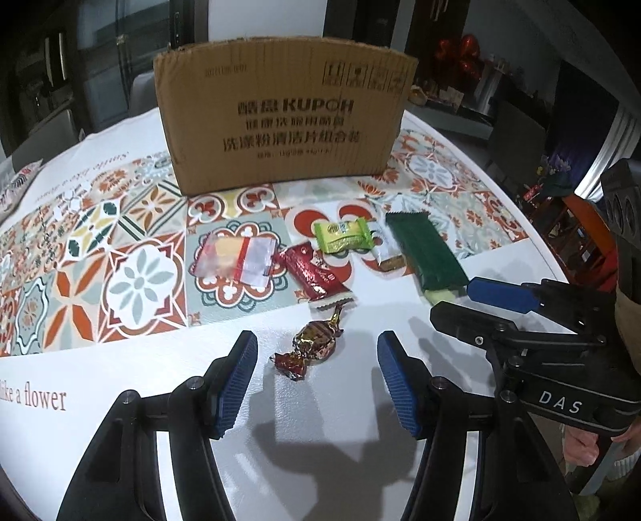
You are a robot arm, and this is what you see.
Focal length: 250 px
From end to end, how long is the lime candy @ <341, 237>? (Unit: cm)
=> approximately 4.6cm
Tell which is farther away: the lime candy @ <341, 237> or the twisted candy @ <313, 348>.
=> the lime candy
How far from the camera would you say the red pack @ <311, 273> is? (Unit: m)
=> approximately 0.168m
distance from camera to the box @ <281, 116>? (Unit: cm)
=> approximately 18.1cm
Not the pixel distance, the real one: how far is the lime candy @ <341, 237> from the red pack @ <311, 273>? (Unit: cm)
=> approximately 4.8cm
